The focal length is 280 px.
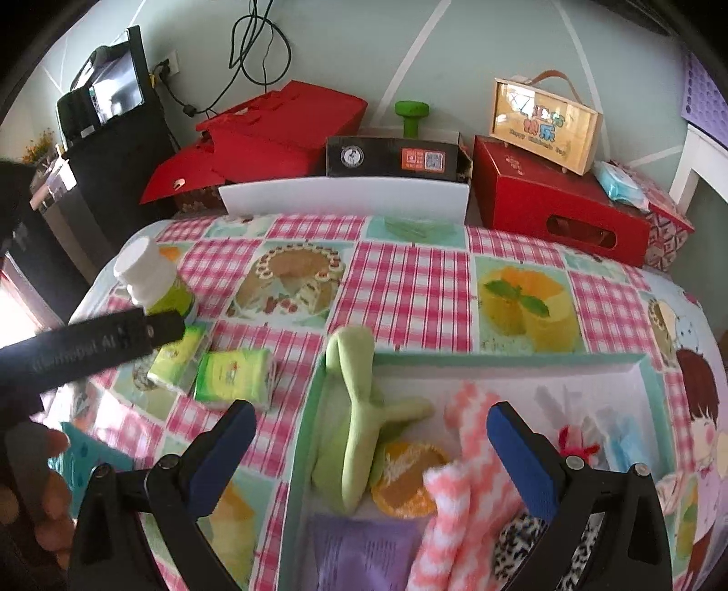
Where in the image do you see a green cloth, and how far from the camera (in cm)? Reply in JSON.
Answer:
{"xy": [360, 408], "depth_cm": 12.2}

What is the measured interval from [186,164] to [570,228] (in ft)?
2.500

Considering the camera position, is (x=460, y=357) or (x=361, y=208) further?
(x=361, y=208)

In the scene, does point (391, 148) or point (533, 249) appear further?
point (391, 148)

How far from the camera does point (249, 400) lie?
0.183 m

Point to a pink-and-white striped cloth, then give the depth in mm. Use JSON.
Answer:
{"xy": [468, 477], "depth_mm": 117}

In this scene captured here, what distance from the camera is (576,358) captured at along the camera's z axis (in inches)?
6.84

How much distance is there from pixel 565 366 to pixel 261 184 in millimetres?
457

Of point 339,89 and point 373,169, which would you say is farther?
point 339,89

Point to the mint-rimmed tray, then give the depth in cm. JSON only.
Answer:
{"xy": [500, 359], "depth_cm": 18.2}

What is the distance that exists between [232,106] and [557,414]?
0.878 meters

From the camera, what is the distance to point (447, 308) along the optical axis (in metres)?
0.245

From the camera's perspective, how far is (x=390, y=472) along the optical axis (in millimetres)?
149

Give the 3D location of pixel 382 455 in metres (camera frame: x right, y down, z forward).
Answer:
(0.008, 0.082, 0.155)

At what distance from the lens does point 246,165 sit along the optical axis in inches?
14.48

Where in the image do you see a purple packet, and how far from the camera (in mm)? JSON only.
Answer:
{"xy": [364, 550], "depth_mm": 120}

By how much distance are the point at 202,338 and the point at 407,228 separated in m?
0.250

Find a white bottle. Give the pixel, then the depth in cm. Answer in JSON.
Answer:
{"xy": [146, 277], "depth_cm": 19.2}

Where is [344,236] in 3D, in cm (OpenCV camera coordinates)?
(-2.9, -9.8, 31.3)

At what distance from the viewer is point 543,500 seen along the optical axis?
57mm

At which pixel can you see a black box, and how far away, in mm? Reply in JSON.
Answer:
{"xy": [396, 156], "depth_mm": 325}

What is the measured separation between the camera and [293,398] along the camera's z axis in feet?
0.671

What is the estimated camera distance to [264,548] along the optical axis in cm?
13.3
